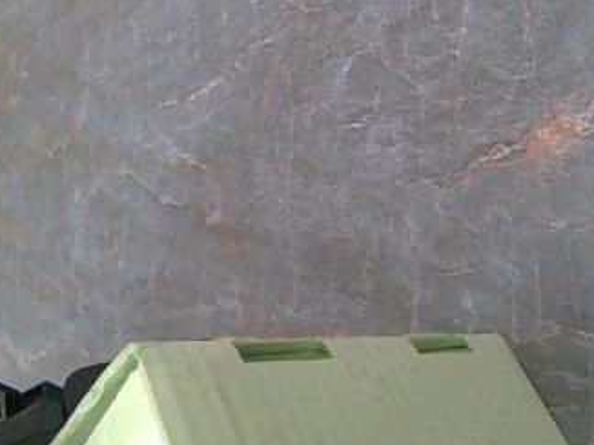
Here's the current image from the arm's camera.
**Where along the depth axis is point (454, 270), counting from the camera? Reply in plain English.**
I'd say 19 cm.

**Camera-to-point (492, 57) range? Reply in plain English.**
Somewhere near 18 cm.

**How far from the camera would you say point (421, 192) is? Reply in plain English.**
20 cm, roughly.

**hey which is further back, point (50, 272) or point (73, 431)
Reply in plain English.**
That's point (50, 272).

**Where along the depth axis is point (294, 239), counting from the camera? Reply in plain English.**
About 25 cm from the camera.

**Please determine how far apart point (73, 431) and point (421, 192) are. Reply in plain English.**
11 cm or so.

